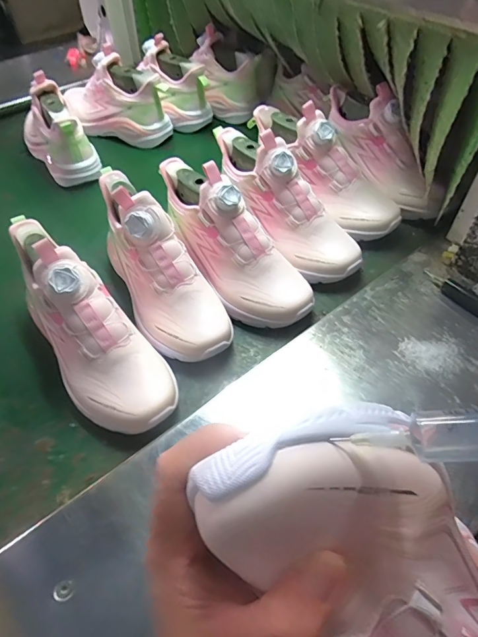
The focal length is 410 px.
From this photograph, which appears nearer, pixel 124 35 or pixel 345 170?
pixel 345 170

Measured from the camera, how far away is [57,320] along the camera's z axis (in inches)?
16.24

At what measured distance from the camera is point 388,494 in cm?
15.5

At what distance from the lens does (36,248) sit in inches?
15.09

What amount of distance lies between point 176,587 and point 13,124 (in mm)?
878

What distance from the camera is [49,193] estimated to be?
69.0 cm

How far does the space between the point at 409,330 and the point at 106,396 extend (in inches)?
13.20

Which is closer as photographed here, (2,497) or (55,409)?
(2,497)

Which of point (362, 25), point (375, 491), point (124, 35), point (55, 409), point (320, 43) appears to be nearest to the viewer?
point (375, 491)

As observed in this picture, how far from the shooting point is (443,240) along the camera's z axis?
54.9 cm

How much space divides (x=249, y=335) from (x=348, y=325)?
0.119m

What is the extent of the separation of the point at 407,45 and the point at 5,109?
742mm

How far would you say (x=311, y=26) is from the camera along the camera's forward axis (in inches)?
22.07

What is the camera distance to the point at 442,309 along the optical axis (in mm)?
484

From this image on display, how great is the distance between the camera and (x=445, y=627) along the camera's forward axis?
0.534 ft

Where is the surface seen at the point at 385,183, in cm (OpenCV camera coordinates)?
(22.0, -20.2, 61.0)

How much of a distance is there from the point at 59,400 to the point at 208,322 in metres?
0.182

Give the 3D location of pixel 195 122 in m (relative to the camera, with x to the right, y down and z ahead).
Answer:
(-0.084, -0.376, 0.782)

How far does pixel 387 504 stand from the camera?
155 millimetres

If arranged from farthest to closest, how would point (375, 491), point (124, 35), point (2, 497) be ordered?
1. point (124, 35)
2. point (2, 497)
3. point (375, 491)

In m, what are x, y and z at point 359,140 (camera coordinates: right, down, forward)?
(0.182, -0.270, 0.616)

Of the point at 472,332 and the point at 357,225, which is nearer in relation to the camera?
the point at 472,332

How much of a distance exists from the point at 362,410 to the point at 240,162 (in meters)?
0.469
